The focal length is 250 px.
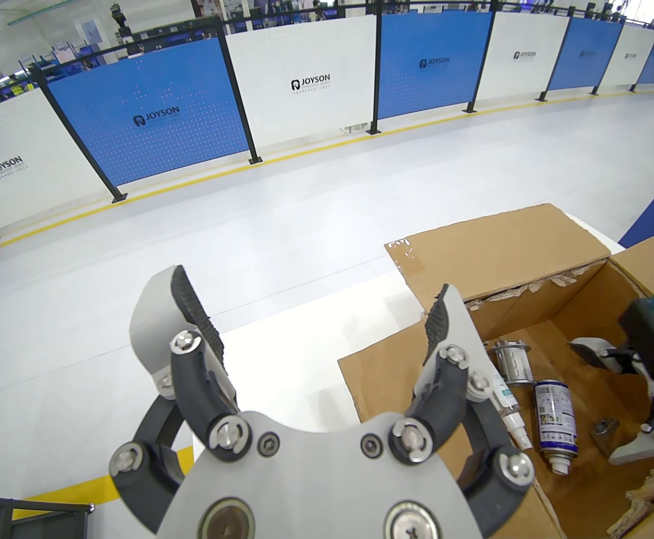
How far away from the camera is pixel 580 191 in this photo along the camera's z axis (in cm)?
180.1

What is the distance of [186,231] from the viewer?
1.924 m

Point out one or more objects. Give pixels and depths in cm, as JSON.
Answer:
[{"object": "bottle", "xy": [509, 411], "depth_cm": 30.4}, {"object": "box", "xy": [512, 265], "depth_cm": 31.1}, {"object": "blue can", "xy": [558, 426], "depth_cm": 28.3}]

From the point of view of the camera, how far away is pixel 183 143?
2339mm

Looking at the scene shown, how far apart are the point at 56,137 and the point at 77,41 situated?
115.48 inches

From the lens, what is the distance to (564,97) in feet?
10.897

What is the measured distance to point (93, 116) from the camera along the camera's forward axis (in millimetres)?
1949

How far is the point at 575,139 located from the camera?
240.4 centimetres

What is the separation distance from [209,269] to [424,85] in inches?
121.34

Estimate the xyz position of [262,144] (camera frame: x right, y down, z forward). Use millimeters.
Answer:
(-581, -1397, 2580)

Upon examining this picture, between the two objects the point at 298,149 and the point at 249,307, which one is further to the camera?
the point at 298,149

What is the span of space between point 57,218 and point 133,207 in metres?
0.894

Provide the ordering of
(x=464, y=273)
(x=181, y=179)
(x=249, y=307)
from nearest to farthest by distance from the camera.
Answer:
(x=464, y=273)
(x=249, y=307)
(x=181, y=179)

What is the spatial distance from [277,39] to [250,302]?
2.306m

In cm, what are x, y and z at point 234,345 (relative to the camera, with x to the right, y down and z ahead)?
(-15.4, 13.0, 45.2)

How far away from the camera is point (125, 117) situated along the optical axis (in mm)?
2039

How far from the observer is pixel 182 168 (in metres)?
2.526

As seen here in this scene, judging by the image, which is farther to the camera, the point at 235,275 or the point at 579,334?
the point at 235,275
